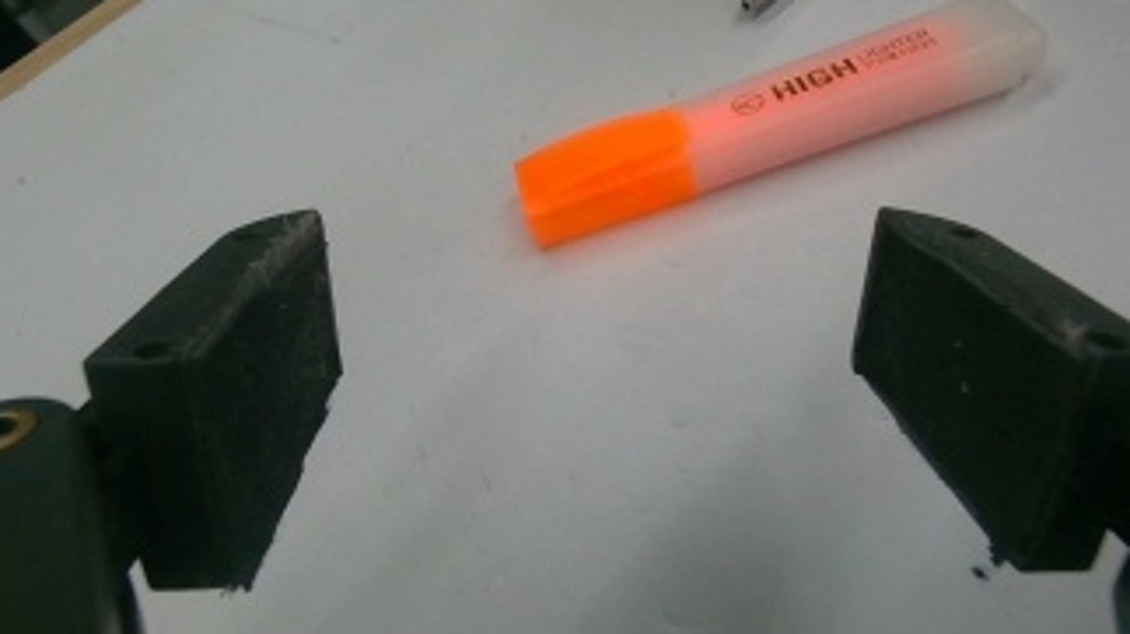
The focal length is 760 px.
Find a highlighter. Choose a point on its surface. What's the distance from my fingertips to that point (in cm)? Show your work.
Where the fingertips would meet: pixel (594, 276), depth ≈ 10.8 cm
Highlighter: pixel (778, 117), depth ≈ 17.0 cm
Ahead = object depth − fingertip depth = 17.0 − 10.8 = 6.2 cm
Right of the fingertips ≈ 4.4 cm
Down from the fingertips ≈ -3.9 cm
Distance = √(ahead² + right² + down²) = √(6.2² + 4.4² + (-3.9)²) = 8.5 cm
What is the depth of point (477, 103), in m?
0.23
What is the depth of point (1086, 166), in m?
0.15
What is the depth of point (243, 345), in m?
0.08
